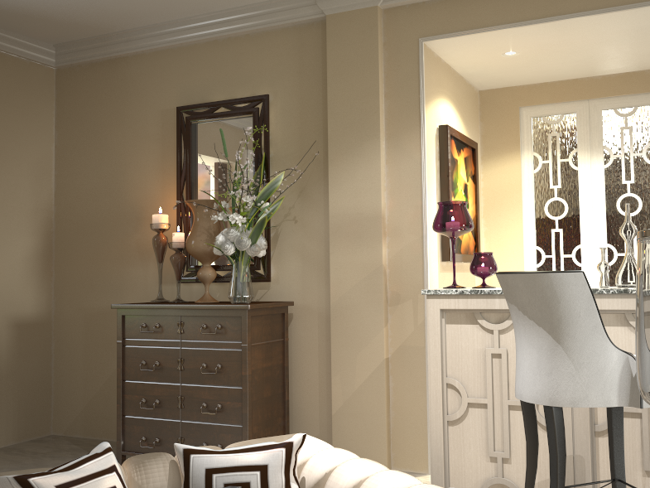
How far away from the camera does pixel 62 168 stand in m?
4.56

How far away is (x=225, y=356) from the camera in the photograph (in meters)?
3.45

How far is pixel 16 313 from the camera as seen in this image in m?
4.31

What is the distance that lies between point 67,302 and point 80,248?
13.4 inches

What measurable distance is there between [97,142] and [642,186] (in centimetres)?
319

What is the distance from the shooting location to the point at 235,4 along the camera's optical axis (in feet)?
12.9

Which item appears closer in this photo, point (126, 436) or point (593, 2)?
point (593, 2)

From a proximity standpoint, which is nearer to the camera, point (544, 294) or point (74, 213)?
point (544, 294)

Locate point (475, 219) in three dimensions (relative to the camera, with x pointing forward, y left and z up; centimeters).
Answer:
(416, -86, 14)

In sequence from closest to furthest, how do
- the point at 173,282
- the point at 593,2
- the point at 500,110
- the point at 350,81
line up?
the point at 593,2 → the point at 350,81 → the point at 173,282 → the point at 500,110

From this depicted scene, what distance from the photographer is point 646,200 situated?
4.08m

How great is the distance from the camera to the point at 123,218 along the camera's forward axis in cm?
433

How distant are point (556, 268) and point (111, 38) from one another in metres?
2.97

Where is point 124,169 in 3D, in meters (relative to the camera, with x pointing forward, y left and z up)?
(4.34, 1.18, 0.44)

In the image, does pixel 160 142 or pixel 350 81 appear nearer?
pixel 350 81

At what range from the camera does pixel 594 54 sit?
378 centimetres

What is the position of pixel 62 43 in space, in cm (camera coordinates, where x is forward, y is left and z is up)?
(453, 162, 124)

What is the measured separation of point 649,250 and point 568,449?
1845 millimetres

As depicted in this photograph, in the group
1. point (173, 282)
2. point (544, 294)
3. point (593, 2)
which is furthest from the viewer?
point (173, 282)

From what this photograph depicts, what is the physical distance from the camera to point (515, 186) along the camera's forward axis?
439cm

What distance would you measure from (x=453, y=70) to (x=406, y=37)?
1.78 ft

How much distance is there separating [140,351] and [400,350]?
1.29 meters

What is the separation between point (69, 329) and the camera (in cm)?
449
